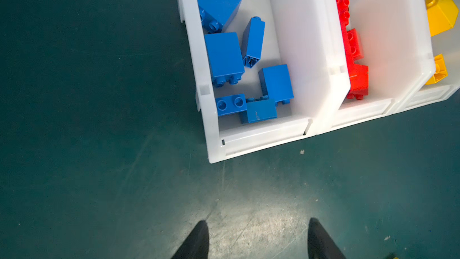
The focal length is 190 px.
Measured from the fingertips in the gripper frame, the blue bricks at (x=224, y=57) lies 0.03 metres left, 0.05 metres up and 0.13 metres forward.
